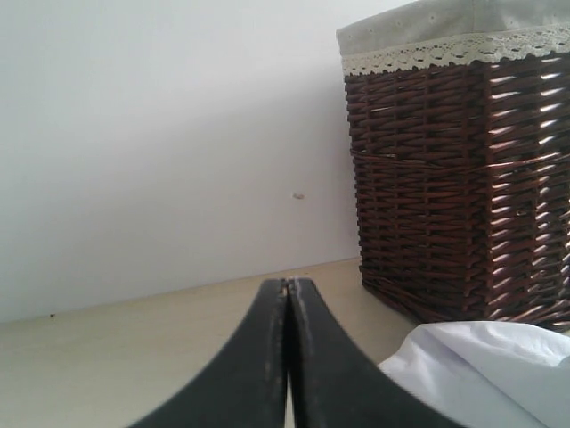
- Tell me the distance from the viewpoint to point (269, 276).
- It's about 71.3 cm away.
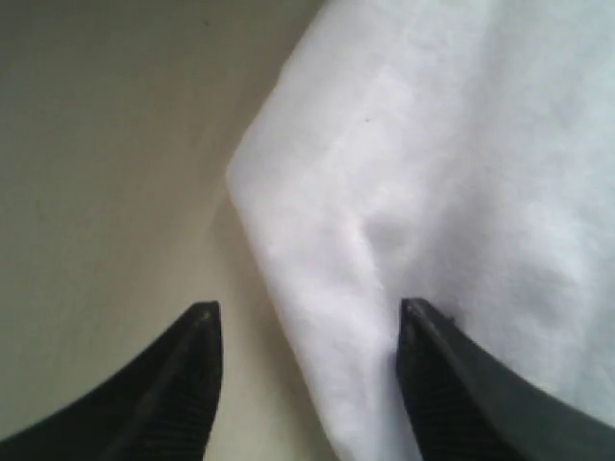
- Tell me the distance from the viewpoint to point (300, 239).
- It's about 14.1 cm away.
